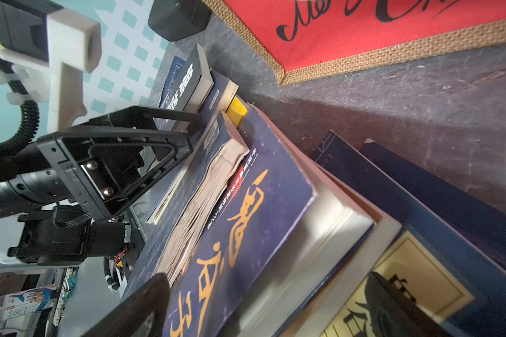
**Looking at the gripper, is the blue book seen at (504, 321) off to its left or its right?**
Right

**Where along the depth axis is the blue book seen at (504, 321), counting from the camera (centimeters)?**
Roughly 7.0 centimeters

